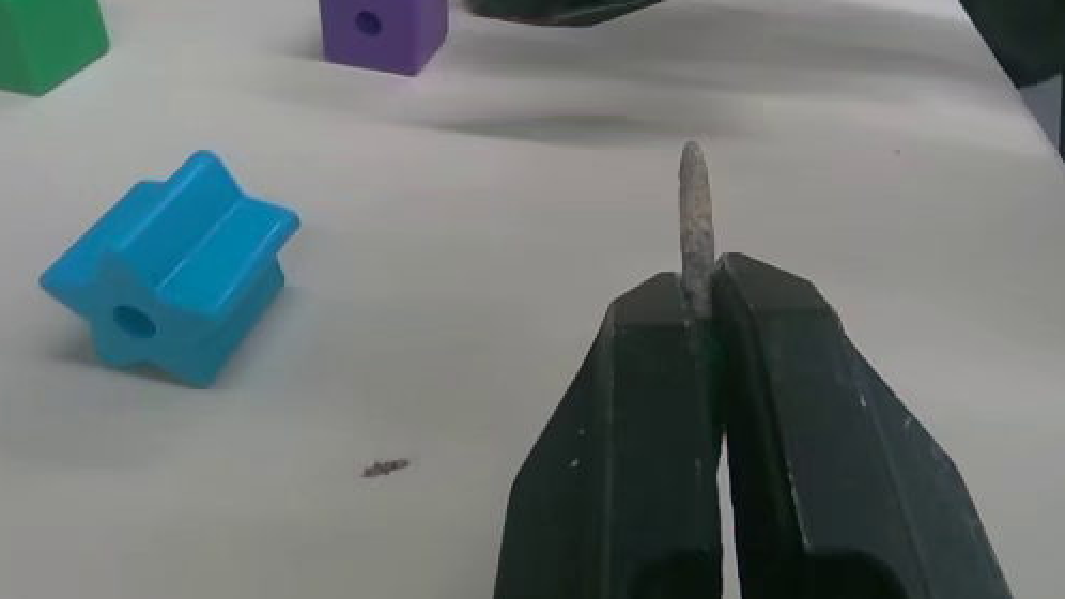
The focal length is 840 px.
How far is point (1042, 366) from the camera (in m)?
0.174
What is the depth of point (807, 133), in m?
0.234
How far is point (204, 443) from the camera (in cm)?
13.5
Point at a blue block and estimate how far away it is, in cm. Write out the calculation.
Position in the image: (172, 277)
Endpoints: (99, 356), (255, 200)
Span in pixels = √((255 - 99)² + (356 - 200)²) = 221 px
Physical span ≈ 3.6 cm
Distance from the camera = focal length × physical span / span in pixels = 840 × 3.6 / 221 = 13.7 cm
